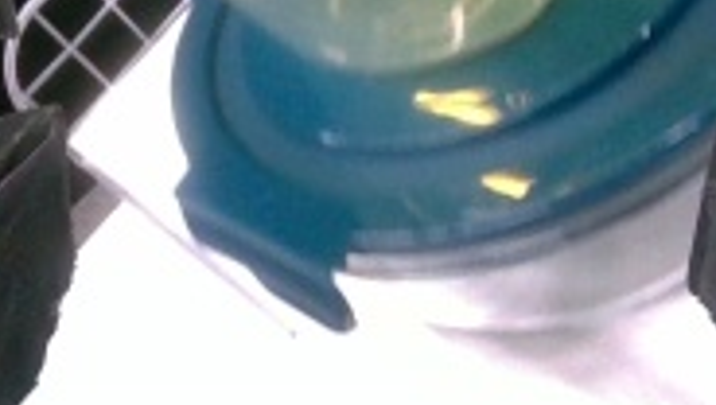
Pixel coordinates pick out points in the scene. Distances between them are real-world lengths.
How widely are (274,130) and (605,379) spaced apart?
0.821 feet

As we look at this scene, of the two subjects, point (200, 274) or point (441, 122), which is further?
point (200, 274)

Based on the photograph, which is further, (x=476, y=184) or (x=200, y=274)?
(x=200, y=274)

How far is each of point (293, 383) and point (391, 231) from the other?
1.088 ft

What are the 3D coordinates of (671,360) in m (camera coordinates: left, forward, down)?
(-0.130, 0.371, 0.065)

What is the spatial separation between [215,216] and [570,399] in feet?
0.830

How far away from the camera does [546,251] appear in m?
0.148

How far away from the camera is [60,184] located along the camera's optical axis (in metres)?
0.093

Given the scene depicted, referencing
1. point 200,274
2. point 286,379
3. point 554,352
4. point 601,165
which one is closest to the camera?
point 601,165

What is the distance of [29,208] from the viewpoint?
0.282ft

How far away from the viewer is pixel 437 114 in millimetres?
162

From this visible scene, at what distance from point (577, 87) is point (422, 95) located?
30 millimetres

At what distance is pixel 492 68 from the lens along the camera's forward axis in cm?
16.3

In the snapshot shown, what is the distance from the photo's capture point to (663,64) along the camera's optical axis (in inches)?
5.87

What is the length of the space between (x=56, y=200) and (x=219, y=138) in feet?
0.315

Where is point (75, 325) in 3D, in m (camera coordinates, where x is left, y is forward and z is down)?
(0.194, 0.577, 0.083)

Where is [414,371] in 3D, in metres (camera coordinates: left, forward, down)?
(-0.026, 0.424, 0.081)

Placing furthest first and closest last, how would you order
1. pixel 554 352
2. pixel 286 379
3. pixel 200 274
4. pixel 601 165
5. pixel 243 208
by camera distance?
pixel 200 274 → pixel 286 379 → pixel 554 352 → pixel 243 208 → pixel 601 165

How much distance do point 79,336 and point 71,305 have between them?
0.105 ft

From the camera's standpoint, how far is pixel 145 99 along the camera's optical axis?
340mm

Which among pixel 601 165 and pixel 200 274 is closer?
pixel 601 165

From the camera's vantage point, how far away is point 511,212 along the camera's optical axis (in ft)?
0.476

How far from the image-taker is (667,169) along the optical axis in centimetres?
14.2
